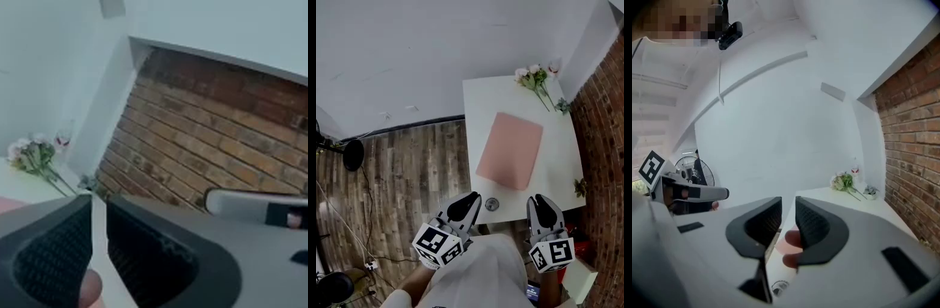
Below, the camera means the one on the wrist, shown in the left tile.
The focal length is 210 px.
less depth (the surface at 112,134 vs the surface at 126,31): the surface at 126,31
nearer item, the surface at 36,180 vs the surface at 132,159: the surface at 36,180
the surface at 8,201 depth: 18.0 inches
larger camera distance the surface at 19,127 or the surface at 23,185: the surface at 19,127
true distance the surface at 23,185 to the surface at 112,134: 20.3 inches
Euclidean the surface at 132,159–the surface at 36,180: 17.3 inches
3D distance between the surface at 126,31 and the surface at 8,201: 31.2 inches
